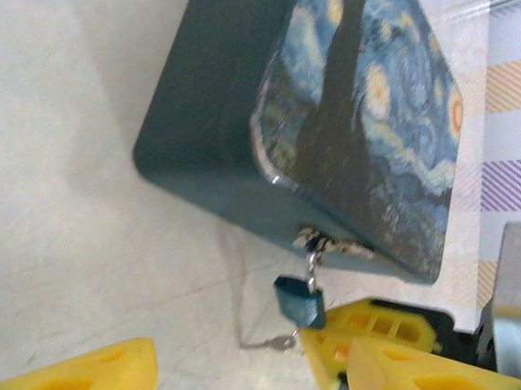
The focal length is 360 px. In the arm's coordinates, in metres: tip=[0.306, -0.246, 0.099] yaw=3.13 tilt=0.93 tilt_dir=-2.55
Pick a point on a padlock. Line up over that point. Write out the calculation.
Padlock: pixel (301, 301)
Where the gripper would land: (105, 310)
Gap right in the picture ≈ 0.074 m
Gap up in the picture ≈ -0.003 m
Picture right, in the arm's axes = (cos(yaw), sin(yaw)) = (cos(3.13), sin(3.13)) = (-1.000, 0.012)
Picture up, in the arm's axes = (-sin(yaw), cos(yaw)) = (-0.012, -1.000)
Move = gap right × picture right + gap up × picture up = 0.074 × (-1.000, 0.012) + (-0.003) × (-0.012, -1.000) = (-0.074, 0.004) m
Target = tip + move = (0.306, -0.246) + (-0.074, 0.004) = (0.232, -0.242) m
Length of the move = √((-0.074)² + 0.004²) = 0.074 m
Lined up to begin with (within 0.02 m)? 0.074 ≥ 0.02, so no
